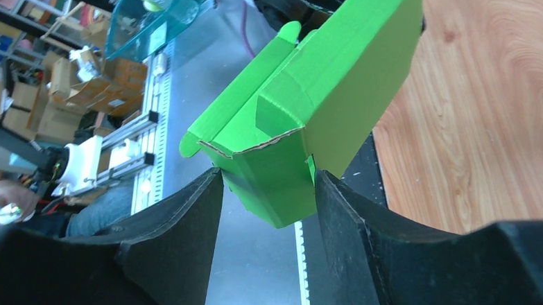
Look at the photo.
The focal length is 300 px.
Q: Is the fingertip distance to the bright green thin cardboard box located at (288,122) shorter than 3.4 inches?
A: yes
